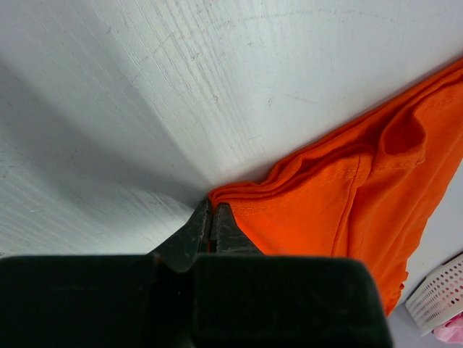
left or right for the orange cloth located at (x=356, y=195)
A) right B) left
A
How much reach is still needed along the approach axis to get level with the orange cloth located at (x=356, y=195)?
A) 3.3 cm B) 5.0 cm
A
